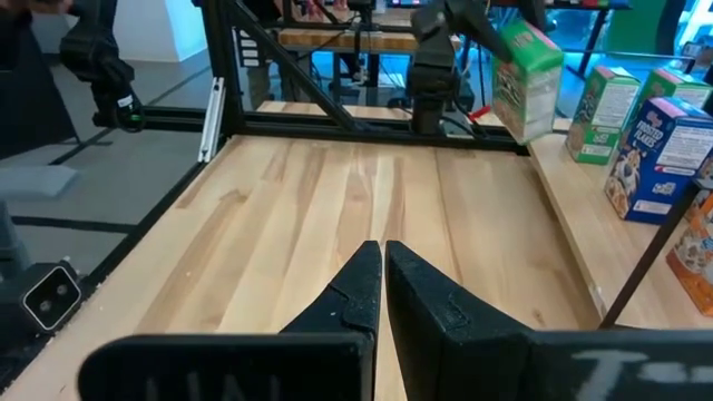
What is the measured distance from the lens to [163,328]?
0.333 metres

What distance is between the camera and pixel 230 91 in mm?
636

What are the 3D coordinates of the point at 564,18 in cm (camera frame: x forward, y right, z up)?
(363.8, 211.7, 181.1)

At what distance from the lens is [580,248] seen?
37.4cm

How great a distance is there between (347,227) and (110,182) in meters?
2.098

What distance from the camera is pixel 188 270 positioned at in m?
0.395

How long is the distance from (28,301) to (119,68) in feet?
1.644

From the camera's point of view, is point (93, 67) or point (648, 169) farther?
point (93, 67)

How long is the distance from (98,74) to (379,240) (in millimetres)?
580

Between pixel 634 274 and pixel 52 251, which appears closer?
pixel 634 274

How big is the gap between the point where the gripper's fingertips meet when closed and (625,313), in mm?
306

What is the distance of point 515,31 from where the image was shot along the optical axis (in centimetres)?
38.4

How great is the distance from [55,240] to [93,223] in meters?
0.158

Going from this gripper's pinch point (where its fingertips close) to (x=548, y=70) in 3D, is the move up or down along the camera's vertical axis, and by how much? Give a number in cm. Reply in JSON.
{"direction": "up", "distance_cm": 14.6}

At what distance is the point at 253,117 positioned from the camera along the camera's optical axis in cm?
70.6

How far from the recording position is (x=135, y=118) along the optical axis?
0.699m

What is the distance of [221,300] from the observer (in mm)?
363

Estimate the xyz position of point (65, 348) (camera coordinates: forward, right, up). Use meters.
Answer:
(0.314, -0.252, -0.131)

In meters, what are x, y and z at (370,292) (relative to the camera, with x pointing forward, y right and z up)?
(0.073, 0.003, -0.019)

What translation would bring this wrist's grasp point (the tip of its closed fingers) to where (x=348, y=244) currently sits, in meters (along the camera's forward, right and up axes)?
(0.328, -0.018, -0.037)

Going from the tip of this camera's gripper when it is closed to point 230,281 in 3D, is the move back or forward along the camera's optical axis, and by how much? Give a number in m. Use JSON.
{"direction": "forward", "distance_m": 0.274}

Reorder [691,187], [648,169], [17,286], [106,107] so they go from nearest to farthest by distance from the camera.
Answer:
[691,187] < [17,286] < [648,169] < [106,107]

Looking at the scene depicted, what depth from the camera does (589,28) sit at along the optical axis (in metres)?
3.648

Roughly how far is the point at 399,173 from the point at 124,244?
1.272 ft

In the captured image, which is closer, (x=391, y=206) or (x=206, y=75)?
(x=391, y=206)

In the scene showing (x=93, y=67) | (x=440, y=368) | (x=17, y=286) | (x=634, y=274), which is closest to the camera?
(x=440, y=368)

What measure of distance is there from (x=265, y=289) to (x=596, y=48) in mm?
4510
